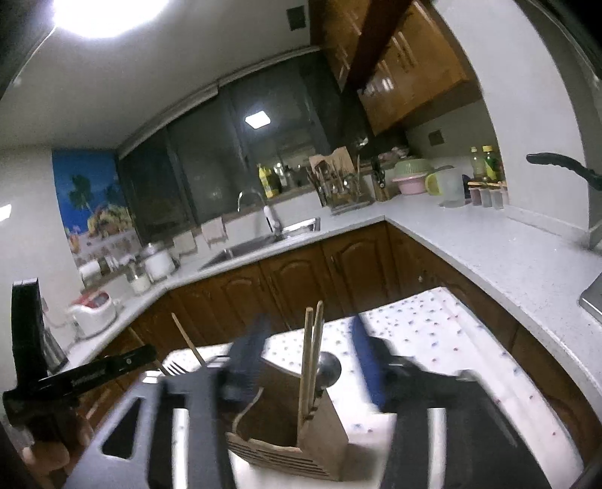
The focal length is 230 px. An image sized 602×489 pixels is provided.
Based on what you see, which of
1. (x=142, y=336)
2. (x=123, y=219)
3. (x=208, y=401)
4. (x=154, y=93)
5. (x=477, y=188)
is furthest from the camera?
(x=123, y=219)

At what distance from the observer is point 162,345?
1146mm

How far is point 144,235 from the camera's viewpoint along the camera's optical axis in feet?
6.439

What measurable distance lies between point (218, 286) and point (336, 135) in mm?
1417

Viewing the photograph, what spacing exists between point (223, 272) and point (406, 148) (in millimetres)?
1579

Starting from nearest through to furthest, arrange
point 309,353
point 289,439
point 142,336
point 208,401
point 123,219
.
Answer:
point 208,401 < point 309,353 < point 289,439 < point 142,336 < point 123,219

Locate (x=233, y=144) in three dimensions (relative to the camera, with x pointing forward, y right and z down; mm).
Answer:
(1730, -612, -966)

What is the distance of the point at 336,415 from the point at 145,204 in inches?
97.65

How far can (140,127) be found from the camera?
1587 millimetres

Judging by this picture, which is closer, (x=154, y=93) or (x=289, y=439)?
(x=289, y=439)

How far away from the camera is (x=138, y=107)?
4.154 ft

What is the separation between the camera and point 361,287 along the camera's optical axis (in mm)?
1260

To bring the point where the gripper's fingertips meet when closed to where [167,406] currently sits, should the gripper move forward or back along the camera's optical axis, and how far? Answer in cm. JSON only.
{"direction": "back", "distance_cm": 7.0}

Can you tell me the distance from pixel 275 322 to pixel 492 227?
3.994 ft

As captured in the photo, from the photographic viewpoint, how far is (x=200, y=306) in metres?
1.362

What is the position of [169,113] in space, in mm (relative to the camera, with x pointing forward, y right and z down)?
(1583, -1285, -1360)

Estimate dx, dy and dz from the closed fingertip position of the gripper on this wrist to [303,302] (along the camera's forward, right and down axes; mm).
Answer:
(1179, -14, 214)

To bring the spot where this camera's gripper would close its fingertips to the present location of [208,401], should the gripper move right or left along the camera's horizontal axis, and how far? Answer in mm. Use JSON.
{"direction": "left", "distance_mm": 31}

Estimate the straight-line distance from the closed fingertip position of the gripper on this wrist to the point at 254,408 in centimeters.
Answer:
14.2

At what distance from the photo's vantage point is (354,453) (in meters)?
0.211

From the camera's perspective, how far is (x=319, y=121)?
5.314 ft

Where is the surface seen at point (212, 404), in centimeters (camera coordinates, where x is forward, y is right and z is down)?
(5.5, -2.8, 4.4)

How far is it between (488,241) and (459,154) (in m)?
0.838

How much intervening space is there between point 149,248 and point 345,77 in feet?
6.292

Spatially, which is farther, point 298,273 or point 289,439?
point 298,273

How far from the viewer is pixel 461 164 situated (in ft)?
3.303
